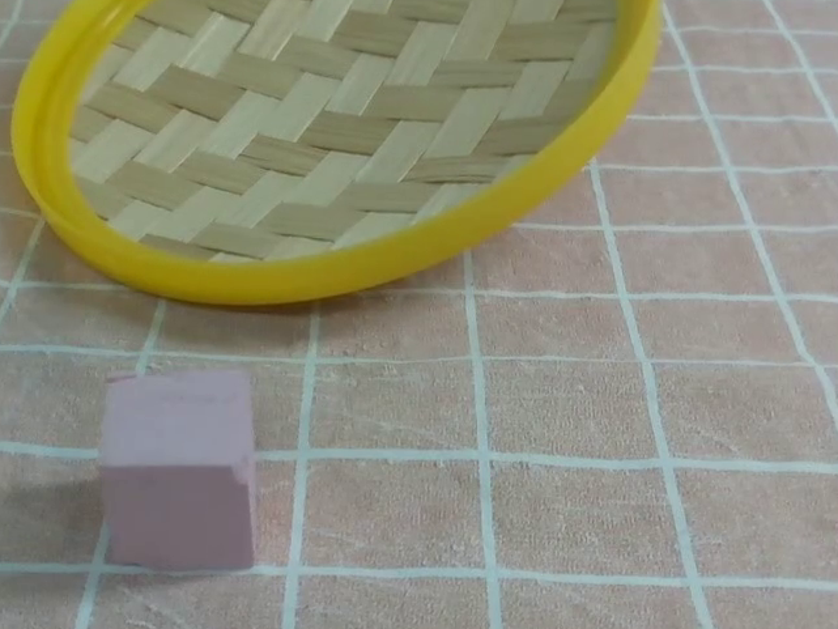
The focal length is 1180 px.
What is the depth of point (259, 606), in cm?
27.9
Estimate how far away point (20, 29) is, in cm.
52.6
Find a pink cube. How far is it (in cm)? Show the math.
Location: (175, 451)
Opposite edges: (174, 373), (180, 569)
Apparent span = √((180 - 174)² + (569 - 373)²) = 196 px
True span ≈ 4.7 cm
Depth = focal length × true span / apparent span = 1180 × 4.7 / 196 = 28.3 cm
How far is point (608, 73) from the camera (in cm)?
36.1
